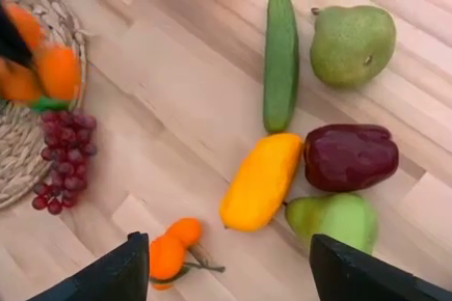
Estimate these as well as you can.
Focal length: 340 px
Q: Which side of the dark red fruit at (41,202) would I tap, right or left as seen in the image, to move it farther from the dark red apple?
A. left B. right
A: B.
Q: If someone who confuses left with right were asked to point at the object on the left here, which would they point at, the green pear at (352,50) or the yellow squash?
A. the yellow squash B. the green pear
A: B.
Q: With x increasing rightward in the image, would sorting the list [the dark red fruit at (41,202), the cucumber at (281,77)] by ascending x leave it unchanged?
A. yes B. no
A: A.
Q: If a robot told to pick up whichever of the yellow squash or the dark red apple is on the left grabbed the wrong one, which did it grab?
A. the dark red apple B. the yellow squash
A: A.
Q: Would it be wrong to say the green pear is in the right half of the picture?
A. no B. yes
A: A.
